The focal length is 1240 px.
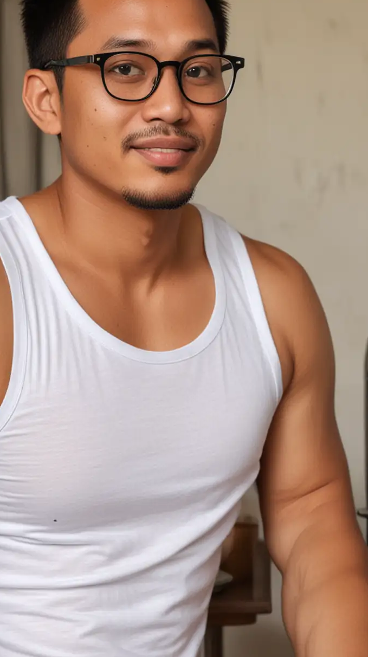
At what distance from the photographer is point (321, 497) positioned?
1.42 m

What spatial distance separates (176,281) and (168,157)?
0.59 feet

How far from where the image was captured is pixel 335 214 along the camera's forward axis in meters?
3.08

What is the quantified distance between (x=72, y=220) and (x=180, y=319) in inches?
6.3

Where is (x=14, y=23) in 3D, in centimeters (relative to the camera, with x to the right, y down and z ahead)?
(-41, -73, 298)

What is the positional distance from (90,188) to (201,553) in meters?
0.41

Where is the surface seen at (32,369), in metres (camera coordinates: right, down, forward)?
(-0.15, 0.04, 1.22)

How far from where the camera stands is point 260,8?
10.1 feet

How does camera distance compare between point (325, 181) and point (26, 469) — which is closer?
point (26, 469)

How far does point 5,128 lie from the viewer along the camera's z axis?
117 inches

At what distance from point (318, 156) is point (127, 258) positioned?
178 centimetres

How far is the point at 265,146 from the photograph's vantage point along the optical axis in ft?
10.1

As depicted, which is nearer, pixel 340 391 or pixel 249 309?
pixel 249 309

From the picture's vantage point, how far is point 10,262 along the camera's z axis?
1.27 m

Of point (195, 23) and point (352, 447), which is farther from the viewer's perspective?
point (352, 447)

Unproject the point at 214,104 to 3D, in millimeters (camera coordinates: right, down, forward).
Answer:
(32, -238, 1327)

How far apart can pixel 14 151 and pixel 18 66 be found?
201 millimetres

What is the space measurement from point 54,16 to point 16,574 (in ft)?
2.04

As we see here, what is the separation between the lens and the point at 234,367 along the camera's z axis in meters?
1.35

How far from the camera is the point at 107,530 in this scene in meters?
1.26

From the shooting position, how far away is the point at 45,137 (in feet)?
9.98
